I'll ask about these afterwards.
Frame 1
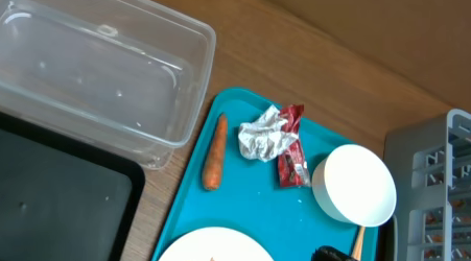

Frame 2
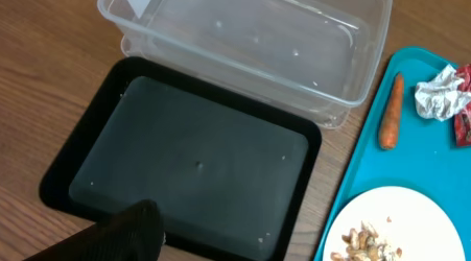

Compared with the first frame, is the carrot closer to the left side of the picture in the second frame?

no

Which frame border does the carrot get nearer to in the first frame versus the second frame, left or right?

left

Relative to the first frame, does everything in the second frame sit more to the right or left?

right

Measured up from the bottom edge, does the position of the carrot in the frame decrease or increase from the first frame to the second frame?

increase

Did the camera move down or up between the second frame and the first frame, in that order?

up

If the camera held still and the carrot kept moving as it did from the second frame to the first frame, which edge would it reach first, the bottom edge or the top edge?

the bottom edge

